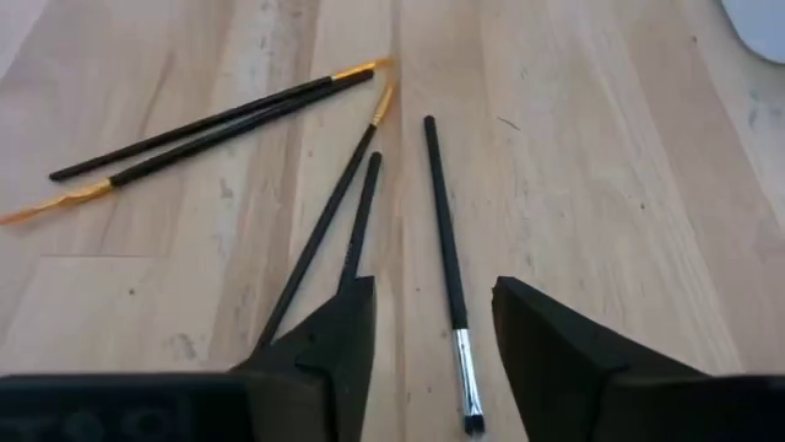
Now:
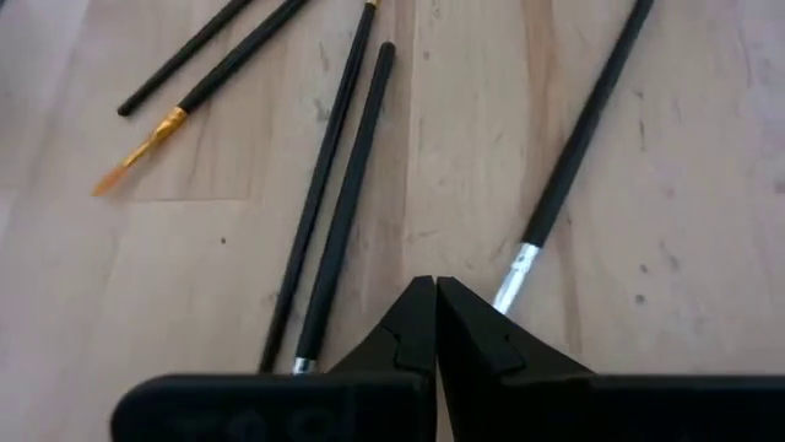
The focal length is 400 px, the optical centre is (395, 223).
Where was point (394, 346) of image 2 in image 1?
on the gripper
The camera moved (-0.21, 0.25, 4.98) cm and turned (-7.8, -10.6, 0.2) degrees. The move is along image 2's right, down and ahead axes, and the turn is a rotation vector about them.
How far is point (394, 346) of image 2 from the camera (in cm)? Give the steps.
Match in image 1: it moves with the camera, so can't triangulate
Depth by eye ≈ 6.7 cm
